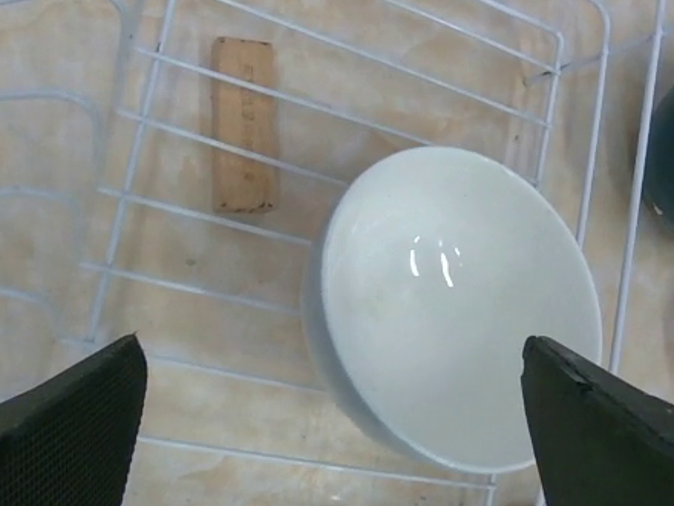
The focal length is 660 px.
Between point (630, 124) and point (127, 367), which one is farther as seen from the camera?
point (630, 124)

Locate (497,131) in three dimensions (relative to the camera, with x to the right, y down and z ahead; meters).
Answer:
(0.085, -0.065, 0.356)

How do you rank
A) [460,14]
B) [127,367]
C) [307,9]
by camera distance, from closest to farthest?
1. [127,367]
2. [307,9]
3. [460,14]

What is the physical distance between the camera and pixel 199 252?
0.29 meters

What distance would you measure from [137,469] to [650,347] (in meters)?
0.29

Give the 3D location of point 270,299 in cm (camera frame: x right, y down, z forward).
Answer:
(-3.0, 2.1, 30.2)

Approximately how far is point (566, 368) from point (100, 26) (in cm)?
24.8

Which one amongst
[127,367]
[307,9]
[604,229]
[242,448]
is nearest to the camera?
[127,367]

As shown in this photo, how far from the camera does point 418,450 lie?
0.691ft

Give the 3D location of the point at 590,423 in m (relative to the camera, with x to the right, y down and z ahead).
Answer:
(0.042, 0.028, 0.108)

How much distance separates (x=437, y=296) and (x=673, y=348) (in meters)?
0.21

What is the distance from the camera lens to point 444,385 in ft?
0.80

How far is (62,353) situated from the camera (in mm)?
268

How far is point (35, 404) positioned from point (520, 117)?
31.0 centimetres

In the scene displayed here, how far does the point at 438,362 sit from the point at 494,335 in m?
0.03

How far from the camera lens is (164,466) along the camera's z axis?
0.913 ft

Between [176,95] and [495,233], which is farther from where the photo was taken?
[176,95]

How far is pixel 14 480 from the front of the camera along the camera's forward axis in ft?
0.28

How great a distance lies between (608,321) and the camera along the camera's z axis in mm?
373

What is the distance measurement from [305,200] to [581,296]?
129 mm

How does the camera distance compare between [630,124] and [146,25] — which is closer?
[146,25]

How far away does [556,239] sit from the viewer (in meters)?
0.27

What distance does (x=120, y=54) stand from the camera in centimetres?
28.6
